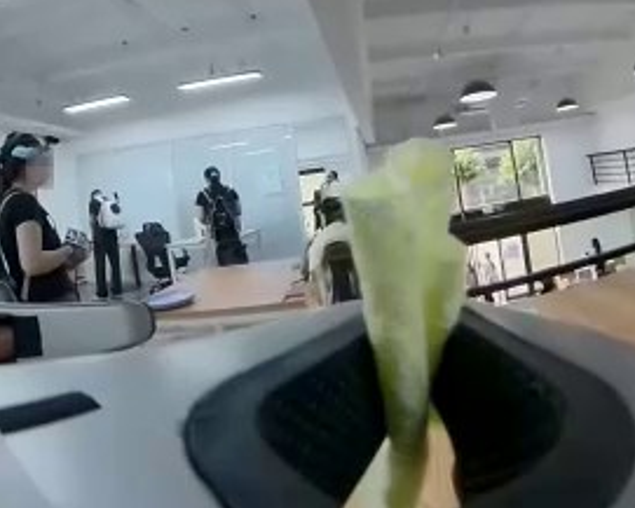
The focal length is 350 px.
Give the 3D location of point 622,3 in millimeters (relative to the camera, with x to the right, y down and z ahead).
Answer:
(4123, -3218, 2765)

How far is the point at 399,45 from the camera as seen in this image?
4.578 metres

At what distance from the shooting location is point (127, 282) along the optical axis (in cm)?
551.7

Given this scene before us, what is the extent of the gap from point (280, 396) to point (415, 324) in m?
0.036

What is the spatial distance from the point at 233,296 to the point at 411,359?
68.71 inches

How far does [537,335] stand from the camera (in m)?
0.080

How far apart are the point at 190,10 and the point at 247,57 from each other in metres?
1.178

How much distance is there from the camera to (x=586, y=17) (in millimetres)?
3394

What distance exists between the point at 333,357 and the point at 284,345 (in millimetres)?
12

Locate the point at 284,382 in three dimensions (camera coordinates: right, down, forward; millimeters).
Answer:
(-8, 28, 81)

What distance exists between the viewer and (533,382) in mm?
71

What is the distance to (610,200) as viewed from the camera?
0.981 m

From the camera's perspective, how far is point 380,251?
0.081 metres

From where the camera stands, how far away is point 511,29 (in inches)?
154.73

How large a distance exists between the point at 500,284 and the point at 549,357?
1229 mm

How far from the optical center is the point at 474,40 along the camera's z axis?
4.269 meters

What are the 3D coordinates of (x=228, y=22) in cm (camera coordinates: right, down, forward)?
(-134.6, -289.3, 404.6)
